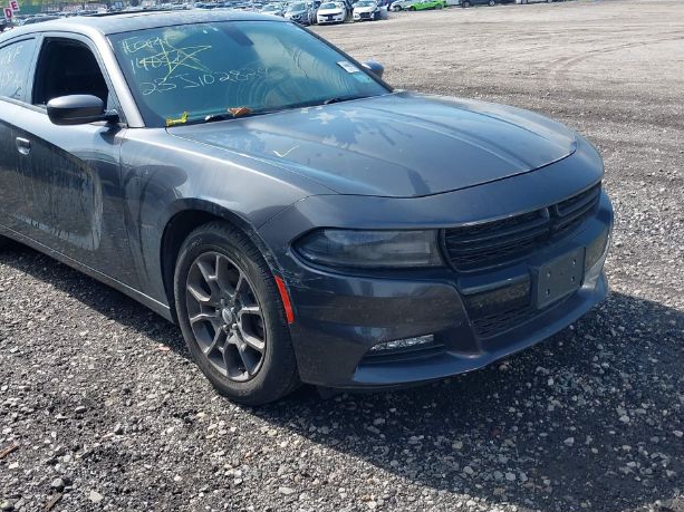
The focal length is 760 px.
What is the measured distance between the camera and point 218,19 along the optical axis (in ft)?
15.1

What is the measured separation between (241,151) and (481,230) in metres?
1.09

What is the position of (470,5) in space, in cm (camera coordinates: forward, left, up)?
(6541, -1084, 2126)

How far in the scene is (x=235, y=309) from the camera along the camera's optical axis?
3.35 metres

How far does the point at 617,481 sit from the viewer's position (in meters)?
2.89

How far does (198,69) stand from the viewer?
13.4 feet

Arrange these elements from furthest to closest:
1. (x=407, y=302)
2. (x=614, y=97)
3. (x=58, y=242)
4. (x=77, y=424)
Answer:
(x=614, y=97), (x=58, y=242), (x=77, y=424), (x=407, y=302)

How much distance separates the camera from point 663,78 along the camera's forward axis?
1367 cm

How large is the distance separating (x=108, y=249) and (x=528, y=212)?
2.19 m

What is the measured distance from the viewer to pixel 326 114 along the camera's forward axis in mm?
3873

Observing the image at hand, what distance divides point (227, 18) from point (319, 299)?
244 centimetres

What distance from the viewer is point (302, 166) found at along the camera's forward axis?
3.13 metres

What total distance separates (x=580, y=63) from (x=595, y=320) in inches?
541

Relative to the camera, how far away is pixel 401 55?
21.2 metres

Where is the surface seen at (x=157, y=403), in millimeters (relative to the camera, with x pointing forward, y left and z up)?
(3574, 871, -697)

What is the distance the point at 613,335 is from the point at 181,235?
2276 mm

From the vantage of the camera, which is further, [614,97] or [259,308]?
[614,97]

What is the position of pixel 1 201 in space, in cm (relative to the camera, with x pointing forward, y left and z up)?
(498, 226, 36)

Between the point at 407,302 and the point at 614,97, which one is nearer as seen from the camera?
the point at 407,302

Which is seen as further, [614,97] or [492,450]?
[614,97]

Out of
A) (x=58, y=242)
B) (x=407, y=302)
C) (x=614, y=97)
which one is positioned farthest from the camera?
(x=614, y=97)

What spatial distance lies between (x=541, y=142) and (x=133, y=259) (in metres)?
2.07

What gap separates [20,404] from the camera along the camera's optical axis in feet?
11.9
